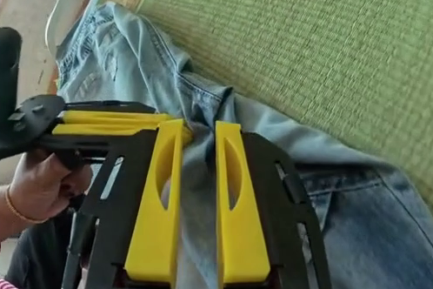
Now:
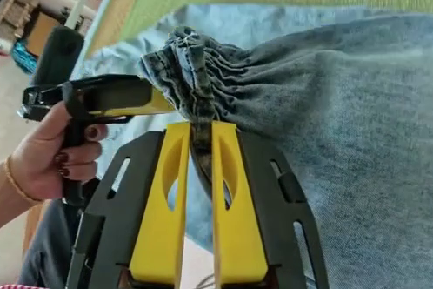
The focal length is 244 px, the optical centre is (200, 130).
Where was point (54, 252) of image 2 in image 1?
[47, 266]
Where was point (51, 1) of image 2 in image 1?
out of view
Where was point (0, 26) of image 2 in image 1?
out of view
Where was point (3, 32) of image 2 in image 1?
out of view
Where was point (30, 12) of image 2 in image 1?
out of view
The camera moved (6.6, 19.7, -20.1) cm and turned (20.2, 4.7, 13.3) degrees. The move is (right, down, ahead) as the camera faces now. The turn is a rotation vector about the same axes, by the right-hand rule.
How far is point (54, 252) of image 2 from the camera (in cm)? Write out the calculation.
Same point in image 1: (47, 266)
Lens distortion: too large to triangulate
Depth ≈ 45.0 cm
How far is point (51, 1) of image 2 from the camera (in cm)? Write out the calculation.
Same point in image 1: out of view, so can't triangulate
Depth ≈ 210.0 cm
